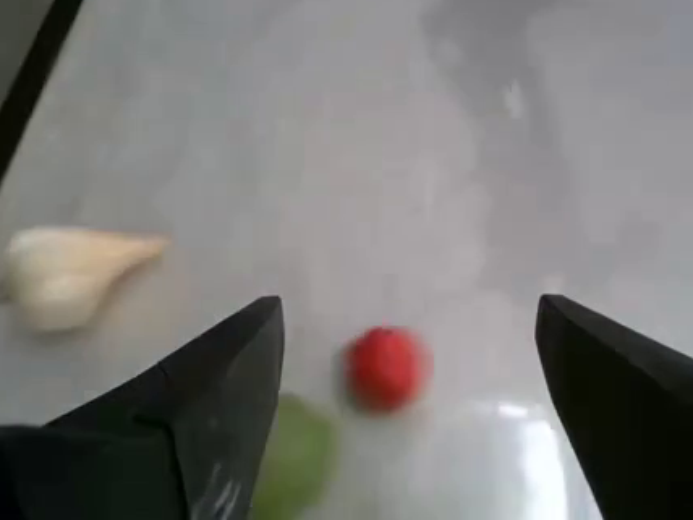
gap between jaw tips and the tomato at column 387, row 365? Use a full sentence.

The gap between the jaw tips and the tomato at column 387, row 365 is about 9.9 centimeters.

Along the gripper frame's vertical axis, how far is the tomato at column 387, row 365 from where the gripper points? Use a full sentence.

The gripper's vertical error to the tomato at column 387, row 365, expressed in its own frame, is 6.4 centimeters down.

